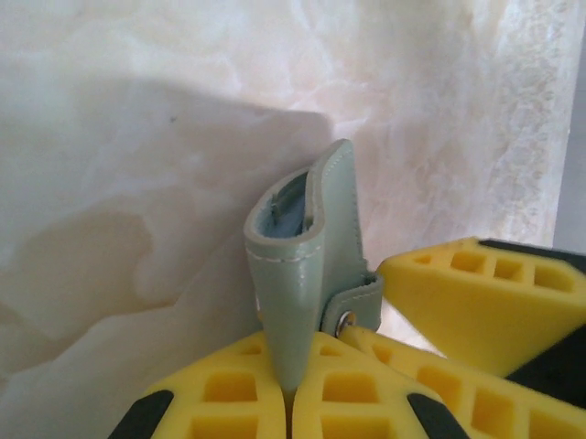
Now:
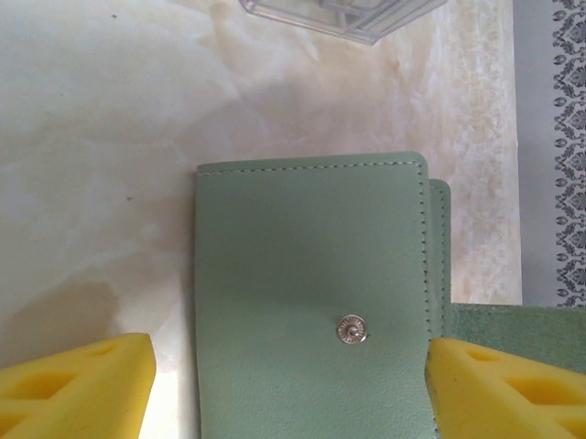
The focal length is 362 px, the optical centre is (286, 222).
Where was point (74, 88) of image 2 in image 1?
out of view
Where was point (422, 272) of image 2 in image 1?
moved
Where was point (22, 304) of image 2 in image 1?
[40, 228]
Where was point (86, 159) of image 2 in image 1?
[126, 62]
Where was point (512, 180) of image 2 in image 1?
[557, 169]
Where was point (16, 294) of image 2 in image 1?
[34, 217]
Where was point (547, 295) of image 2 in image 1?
hidden
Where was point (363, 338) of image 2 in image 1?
moved
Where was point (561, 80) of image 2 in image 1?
out of view
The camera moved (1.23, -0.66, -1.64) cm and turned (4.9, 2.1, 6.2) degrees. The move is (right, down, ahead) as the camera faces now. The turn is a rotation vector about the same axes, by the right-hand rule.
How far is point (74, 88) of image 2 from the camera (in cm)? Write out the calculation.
In image 1: out of view, so can't triangulate
Depth by eye ≈ 8.8 cm
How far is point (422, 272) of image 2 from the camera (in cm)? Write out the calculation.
In image 1: it moved, so can't triangulate
Depth by eye ≈ 10.3 cm
